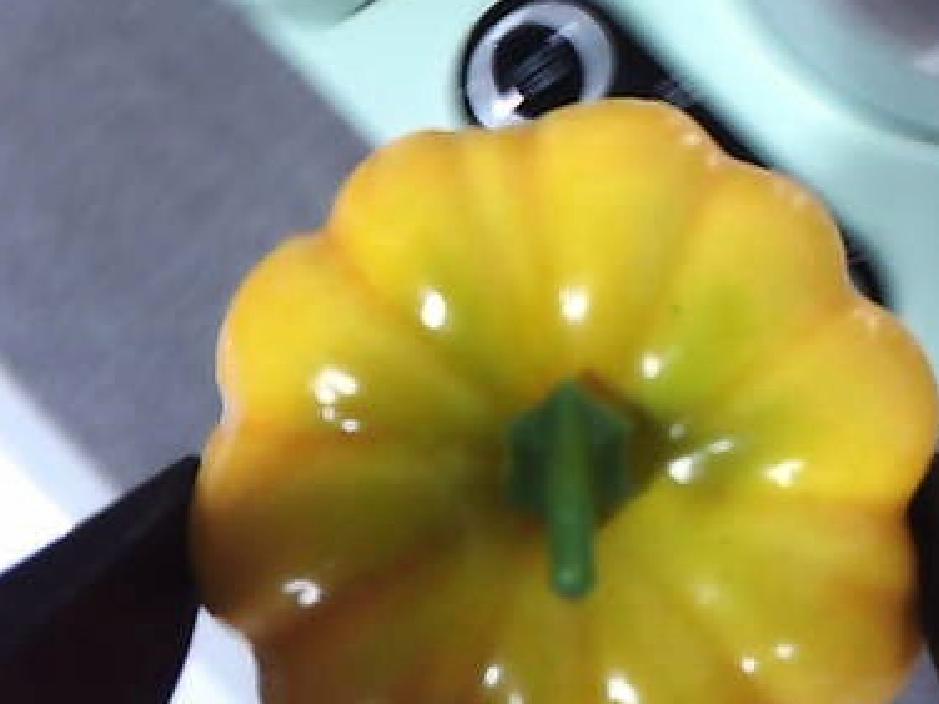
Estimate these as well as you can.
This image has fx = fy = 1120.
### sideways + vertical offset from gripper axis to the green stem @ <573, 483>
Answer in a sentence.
Move 0.1 centimetres right and 1.5 centimetres up to align with the green stem @ <573, 483>.

